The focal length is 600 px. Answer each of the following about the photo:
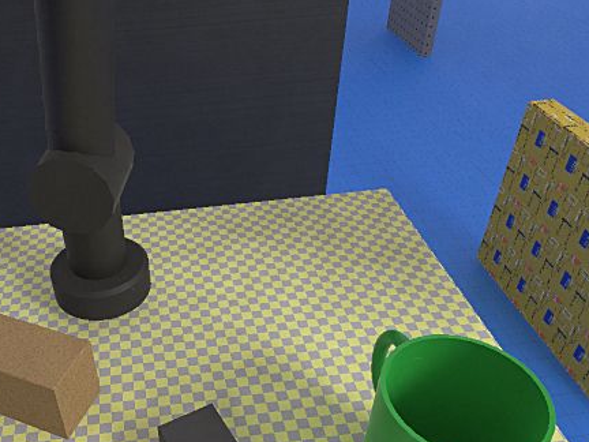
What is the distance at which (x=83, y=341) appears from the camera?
1.358ft

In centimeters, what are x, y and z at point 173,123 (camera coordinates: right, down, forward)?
(-17.1, -13.8, 83.9)

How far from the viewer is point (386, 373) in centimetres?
36.4

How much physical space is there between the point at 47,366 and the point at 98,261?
0.400 ft

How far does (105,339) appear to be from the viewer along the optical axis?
1.624 feet

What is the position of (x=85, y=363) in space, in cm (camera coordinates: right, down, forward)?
(-15.2, 10.4, 41.4)

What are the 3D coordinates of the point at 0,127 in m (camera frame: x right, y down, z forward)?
(-0.399, -0.129, 0.769)

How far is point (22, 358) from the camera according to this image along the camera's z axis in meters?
0.396

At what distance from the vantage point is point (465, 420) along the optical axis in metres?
0.419

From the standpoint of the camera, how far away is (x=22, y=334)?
0.414 meters

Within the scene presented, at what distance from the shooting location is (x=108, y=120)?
434 mm

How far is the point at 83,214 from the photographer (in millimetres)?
450

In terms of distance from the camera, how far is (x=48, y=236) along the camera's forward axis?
23.85 inches
